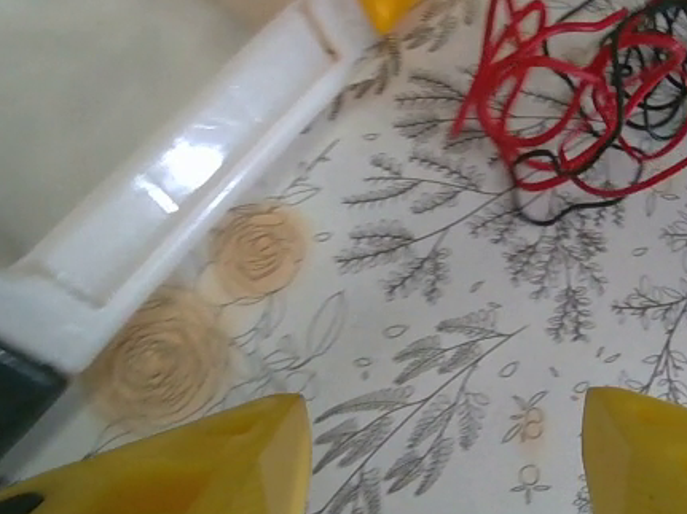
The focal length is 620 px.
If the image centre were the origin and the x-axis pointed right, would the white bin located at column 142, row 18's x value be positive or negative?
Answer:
negative
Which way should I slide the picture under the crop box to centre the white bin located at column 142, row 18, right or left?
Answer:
right
